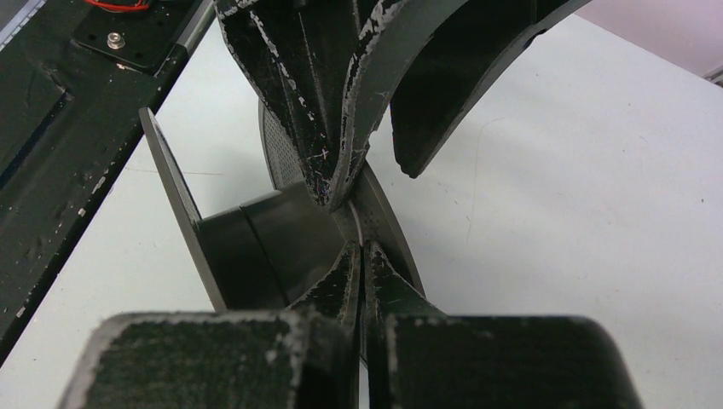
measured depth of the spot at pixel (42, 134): 28.7 centimetres
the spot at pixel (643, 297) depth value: 39.8 centimetres
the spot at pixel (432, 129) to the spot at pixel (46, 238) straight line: 29.1 centimetres
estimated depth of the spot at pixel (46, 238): 26.7 centimetres
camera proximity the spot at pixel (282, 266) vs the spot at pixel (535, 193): the spot at pixel (282, 266)
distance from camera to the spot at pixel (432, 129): 15.6 centimetres
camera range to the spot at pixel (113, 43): 31.7 centimetres
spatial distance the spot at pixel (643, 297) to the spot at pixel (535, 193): 16.4 centimetres
